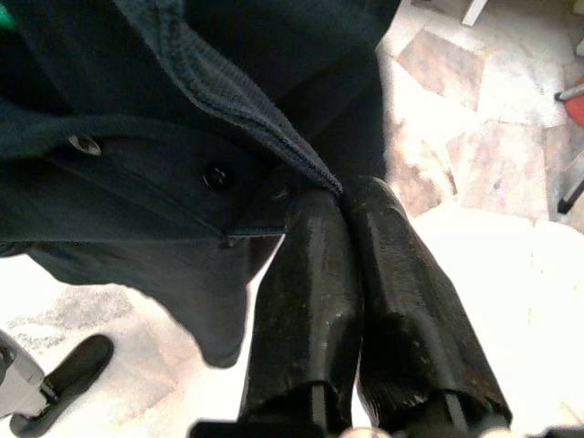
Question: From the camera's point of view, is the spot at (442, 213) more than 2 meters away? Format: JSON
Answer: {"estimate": false}

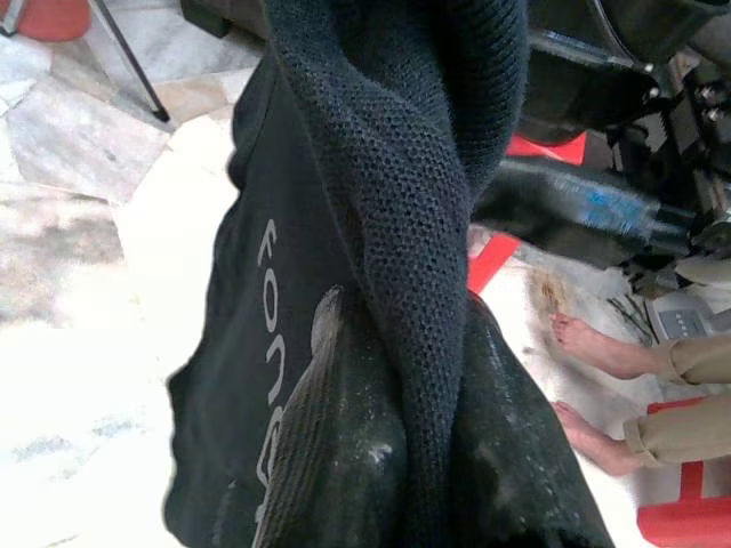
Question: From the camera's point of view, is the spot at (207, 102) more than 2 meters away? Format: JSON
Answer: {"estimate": false}

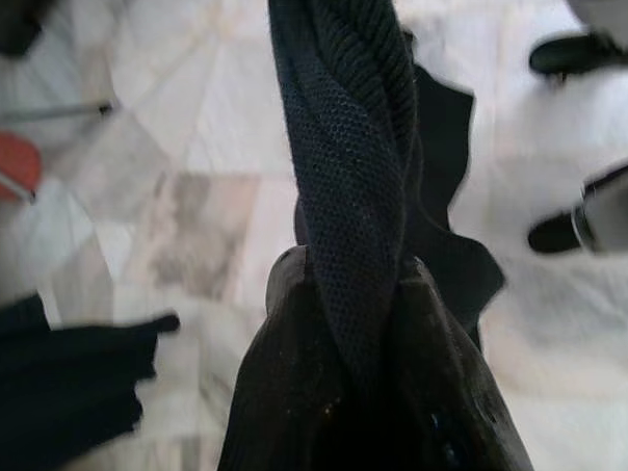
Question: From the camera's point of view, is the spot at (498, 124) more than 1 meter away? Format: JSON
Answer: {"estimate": false}

